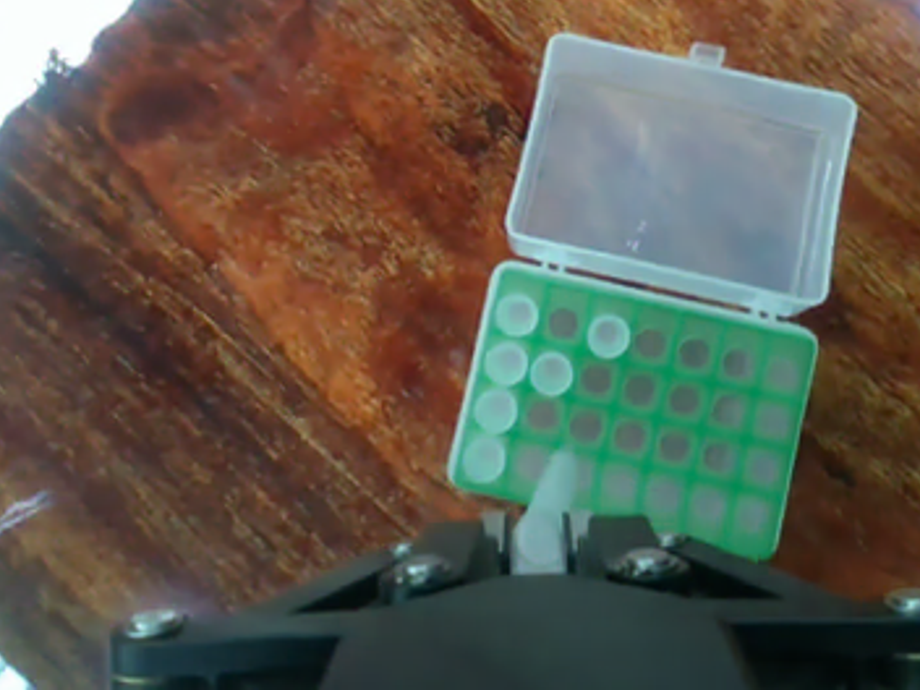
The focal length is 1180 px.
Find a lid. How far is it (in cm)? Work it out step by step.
Position in the image: (686, 155)
Endpoints: (529, 131), (837, 203)
Apparent size = √((837 - 529)² + (203 - 131)²) = 316 px
Physical size ≈ 13.4 cm
Depth = focal length × physical size / apparent size = 1180 × 13.4 / 316 = 50.0 cm
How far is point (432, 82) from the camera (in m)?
0.579
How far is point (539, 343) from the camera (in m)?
0.434
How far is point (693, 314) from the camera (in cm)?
43.9
